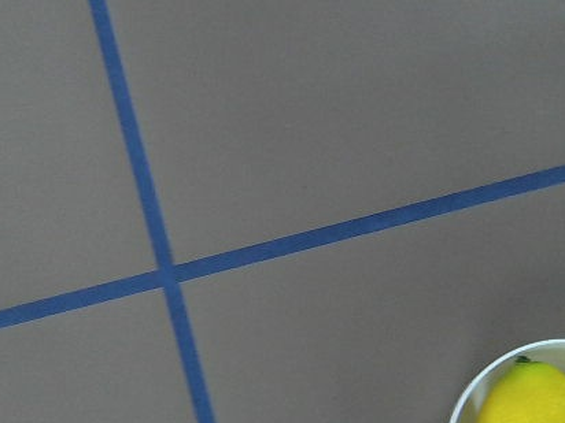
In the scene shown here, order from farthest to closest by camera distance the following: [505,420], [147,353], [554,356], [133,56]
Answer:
1. [133,56]
2. [147,353]
3. [554,356]
4. [505,420]

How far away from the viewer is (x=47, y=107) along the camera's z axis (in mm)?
373

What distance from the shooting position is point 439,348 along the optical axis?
348mm

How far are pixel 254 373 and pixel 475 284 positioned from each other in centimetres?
13.2

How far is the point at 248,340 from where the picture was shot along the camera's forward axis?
352 millimetres

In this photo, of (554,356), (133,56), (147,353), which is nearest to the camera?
(554,356)

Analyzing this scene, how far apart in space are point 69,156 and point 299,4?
0.16 meters

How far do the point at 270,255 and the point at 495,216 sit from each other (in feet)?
0.42

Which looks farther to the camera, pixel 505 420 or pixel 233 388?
pixel 233 388

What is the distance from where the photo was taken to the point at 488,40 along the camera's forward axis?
37.0 cm

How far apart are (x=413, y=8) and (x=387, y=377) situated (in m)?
0.21

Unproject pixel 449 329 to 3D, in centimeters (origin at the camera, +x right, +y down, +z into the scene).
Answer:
(9.2, 6.5, 34.9)

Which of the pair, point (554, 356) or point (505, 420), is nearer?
point (505, 420)

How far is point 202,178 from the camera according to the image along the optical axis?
0.36 meters

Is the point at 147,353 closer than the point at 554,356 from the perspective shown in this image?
No

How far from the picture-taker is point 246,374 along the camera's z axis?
0.35 metres

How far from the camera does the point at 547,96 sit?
365mm

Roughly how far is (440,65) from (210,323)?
198 mm

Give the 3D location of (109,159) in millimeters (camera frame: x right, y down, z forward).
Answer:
(-99, -30, 368)

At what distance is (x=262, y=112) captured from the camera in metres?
0.37

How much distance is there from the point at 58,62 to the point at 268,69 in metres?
0.12

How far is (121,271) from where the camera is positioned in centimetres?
35.9

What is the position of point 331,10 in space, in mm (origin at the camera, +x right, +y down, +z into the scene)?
(28, -117, 376)
